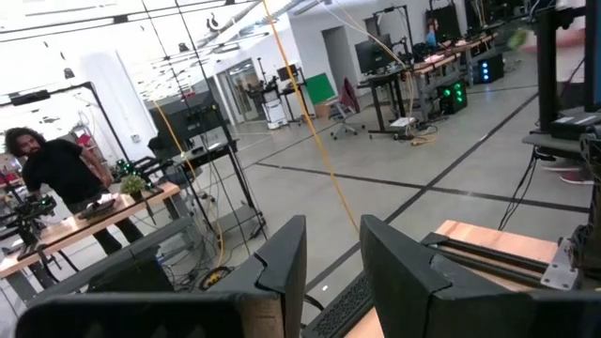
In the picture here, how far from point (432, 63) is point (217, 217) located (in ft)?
12.483

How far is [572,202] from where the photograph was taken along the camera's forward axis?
2170mm

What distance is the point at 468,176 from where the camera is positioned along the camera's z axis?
2.941 metres

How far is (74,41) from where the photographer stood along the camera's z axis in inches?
151.76

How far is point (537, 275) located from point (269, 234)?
2562 mm

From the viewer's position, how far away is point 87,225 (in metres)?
2.175

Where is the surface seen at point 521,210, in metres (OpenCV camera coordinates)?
(1.648, 0.292, 2.265)

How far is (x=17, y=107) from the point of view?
3341 mm

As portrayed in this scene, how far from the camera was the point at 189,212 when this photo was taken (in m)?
2.741

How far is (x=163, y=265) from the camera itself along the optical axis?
2540 millimetres

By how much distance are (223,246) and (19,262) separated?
1.542m

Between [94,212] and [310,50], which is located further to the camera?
[310,50]

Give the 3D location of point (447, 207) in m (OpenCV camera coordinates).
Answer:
(1.236, 0.300, 2.588)

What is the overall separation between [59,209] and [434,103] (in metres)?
5.061

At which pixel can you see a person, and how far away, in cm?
[56,169], 283.8 cm

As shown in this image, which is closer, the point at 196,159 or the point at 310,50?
the point at 196,159

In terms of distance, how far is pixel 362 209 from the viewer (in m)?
2.993

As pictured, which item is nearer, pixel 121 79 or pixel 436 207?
pixel 436 207
